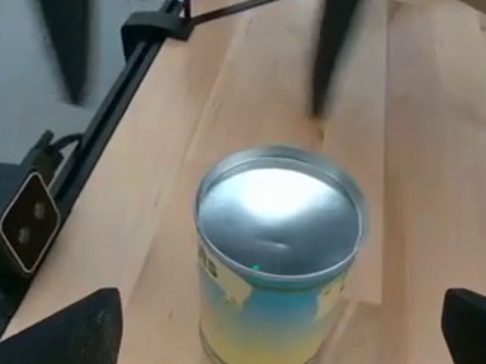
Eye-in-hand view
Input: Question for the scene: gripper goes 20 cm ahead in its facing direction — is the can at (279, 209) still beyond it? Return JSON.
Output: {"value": false}
